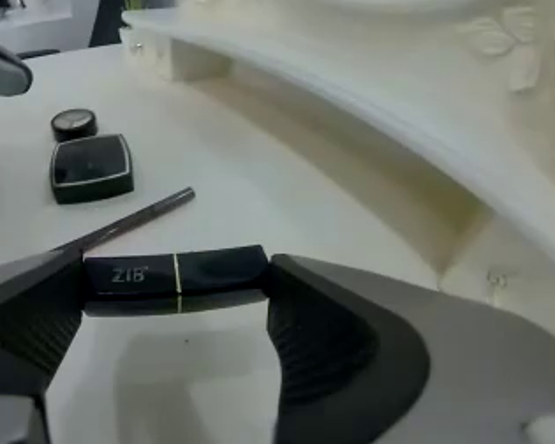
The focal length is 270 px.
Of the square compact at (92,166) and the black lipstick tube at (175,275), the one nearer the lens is the black lipstick tube.
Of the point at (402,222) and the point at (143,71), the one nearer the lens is the point at (402,222).
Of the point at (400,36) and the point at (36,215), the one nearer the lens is the point at (36,215).
